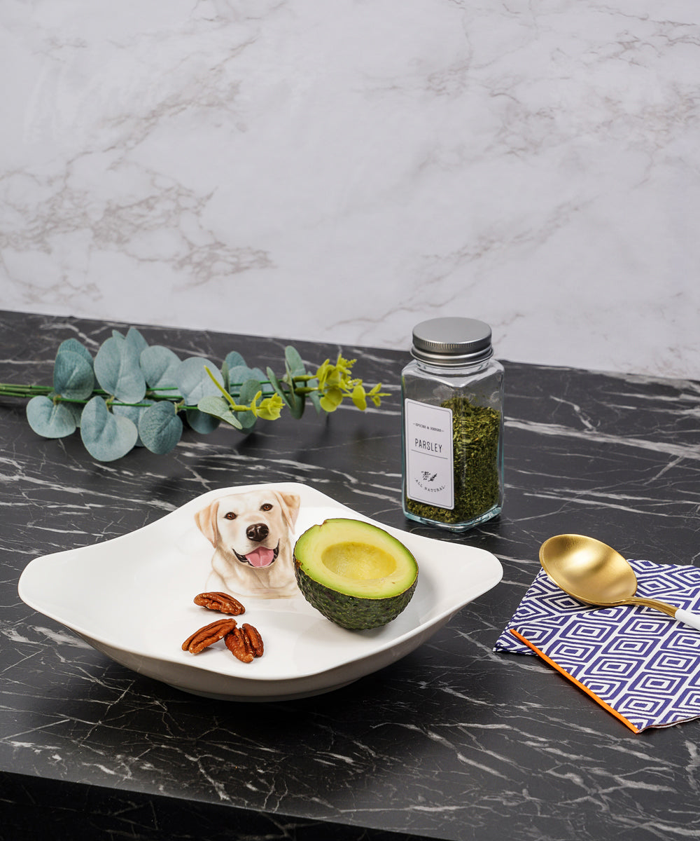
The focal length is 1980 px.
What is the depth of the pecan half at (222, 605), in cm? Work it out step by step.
Endpoints: (195, 596), (245, 609)
Real size: about 2.5 cm
Size in the image = sqrt((245 - 195)^2 + (609 - 596)^2) = 52 px
Depth = focal length * real size / size in the image = 1980 * 2.5 / 52 = 95.2 cm
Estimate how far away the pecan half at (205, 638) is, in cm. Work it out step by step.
Endpoints: (183, 650), (234, 619)
Real size: about 2.8 cm
Size in the image = sqrt((234 - 183)^2 + (650 - 619)^2) = 60 px
Depth = focal length * real size / size in the image = 1980 * 2.8 / 60 = 92.4 cm
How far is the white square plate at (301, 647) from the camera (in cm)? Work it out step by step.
Endpoints: (18, 580), (502, 577)
Real size: about 23.4 cm
Size in the image = sqrt((502 - 18)^2 + (580 - 577)^2) = 484 px
Depth = focal length * real size / size in the image = 1980 * 23.4 / 484 = 95.7 cm
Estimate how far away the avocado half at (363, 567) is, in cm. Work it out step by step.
Endpoints: (295, 574), (418, 574)
Real size: about 5.8 cm
Size in the image = 418 - 295 = 123 px
Depth = focal length * real size / size in the image = 1980 * 5.8 / 123 = 93.4 cm
